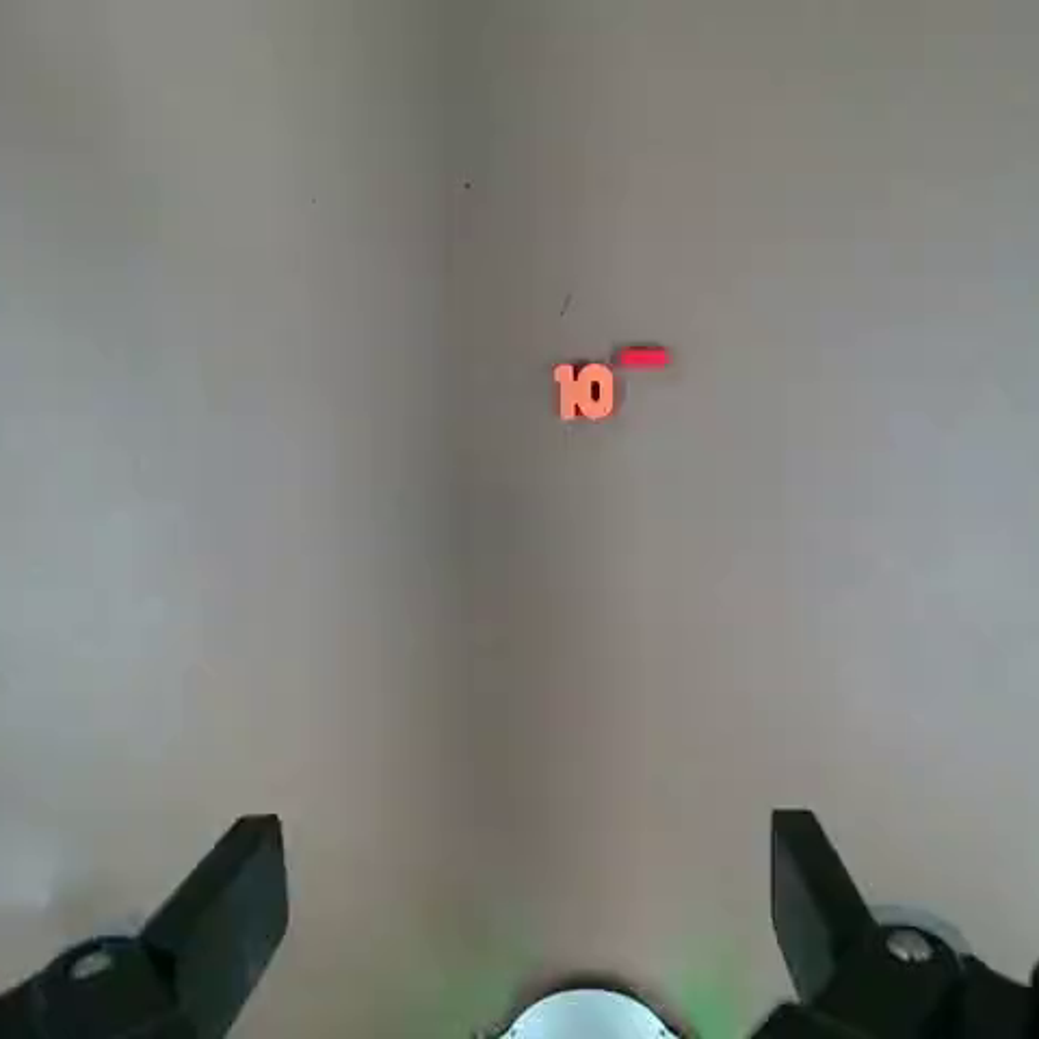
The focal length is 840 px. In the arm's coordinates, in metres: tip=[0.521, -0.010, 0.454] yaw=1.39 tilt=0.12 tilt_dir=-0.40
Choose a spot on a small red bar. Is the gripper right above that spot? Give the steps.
Small red bar: pixel (633, 356)
Where the gripper would land: (586, 456)
Gap right in the image: about 0.033 m
Gap up in the image: about 0.069 m
Image right, in the arm's axes = (cos(yaw), sin(yaw)) = (cos(1.39), sin(1.39)) = (0.180, 0.984)
Image up, in the arm's axes = (-sin(yaw), cos(yaw)) = (-0.984, 0.180)
Move = gap right * image right + gap up * image up = 0.033 * (0.180, 0.984) + 0.069 * (-0.984, 0.180) = (-0.062, 0.045) m
Goal = tip + move = (0.521, -0.010) + (-0.062, 0.045) = (0.459, 0.035) m
Distance to move = sqrt((-0.062)^2 + 0.045^2) = 0.077 m
Lined up (within 0.02 m)? 0.077 >= 0.02, so no
